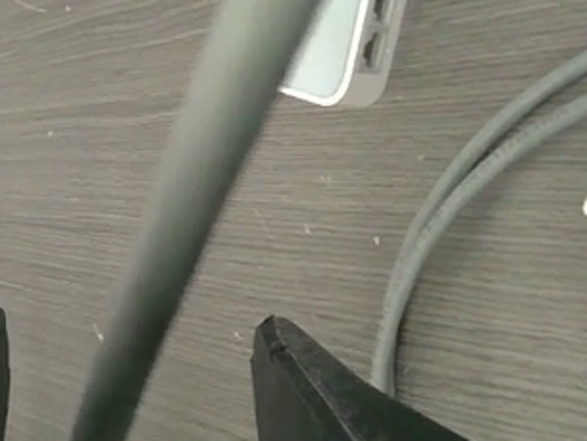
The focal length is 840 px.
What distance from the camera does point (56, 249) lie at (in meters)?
0.48

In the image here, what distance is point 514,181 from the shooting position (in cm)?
28.7

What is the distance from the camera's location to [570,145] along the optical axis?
0.902ft

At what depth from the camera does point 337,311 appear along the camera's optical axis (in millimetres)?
340

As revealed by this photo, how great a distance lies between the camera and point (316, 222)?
1.130 feet

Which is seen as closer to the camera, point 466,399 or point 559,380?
point 559,380

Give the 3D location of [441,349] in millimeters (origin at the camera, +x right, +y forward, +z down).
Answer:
(51, 310, 46)

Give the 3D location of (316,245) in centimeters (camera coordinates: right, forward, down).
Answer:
(0.8, 34.5, 1.0)

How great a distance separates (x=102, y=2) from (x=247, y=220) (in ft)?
0.50

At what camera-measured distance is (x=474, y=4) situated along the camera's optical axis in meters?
0.29

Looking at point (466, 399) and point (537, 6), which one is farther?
point (466, 399)

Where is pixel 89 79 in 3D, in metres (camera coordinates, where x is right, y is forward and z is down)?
(-0.112, 0.445, -0.077)

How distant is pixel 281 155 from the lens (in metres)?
0.35

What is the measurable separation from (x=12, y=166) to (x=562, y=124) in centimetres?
35.3

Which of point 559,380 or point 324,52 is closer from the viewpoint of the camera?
point 559,380

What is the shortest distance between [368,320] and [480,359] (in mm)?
48

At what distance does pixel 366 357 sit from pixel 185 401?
0.385 feet

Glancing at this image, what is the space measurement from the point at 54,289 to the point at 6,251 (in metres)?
0.06

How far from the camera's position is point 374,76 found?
0.31m

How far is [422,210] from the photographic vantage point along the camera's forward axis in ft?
1.02

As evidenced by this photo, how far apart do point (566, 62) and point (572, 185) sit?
38mm
